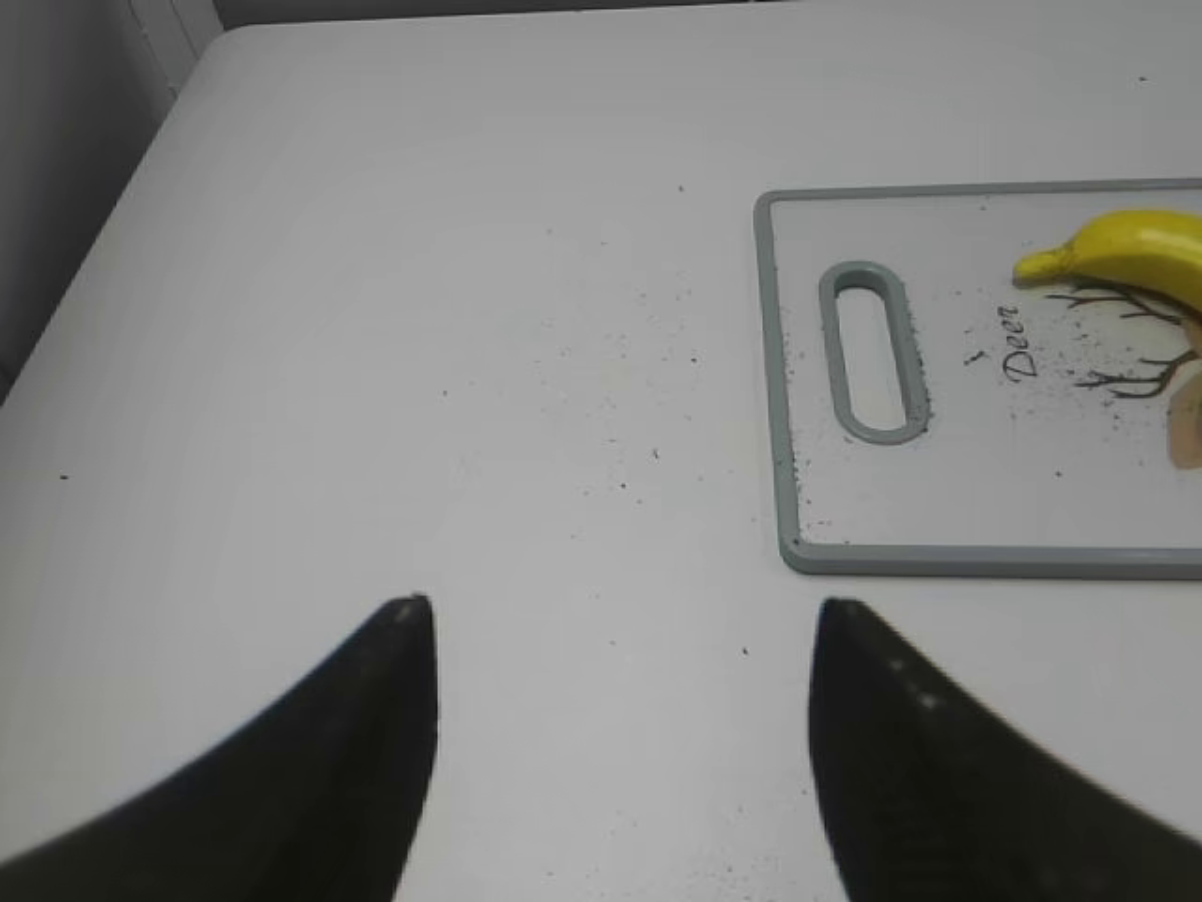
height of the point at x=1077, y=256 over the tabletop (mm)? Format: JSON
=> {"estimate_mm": 23}
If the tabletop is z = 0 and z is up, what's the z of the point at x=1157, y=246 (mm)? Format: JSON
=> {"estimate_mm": 33}
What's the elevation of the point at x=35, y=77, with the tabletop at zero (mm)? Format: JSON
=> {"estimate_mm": 56}
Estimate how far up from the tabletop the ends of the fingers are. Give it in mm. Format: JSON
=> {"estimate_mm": 217}
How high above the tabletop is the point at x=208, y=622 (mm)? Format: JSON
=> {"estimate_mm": 0}
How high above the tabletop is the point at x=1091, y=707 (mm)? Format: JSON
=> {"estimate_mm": 0}
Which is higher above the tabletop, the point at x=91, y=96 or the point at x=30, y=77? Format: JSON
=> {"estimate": "point at x=30, y=77"}
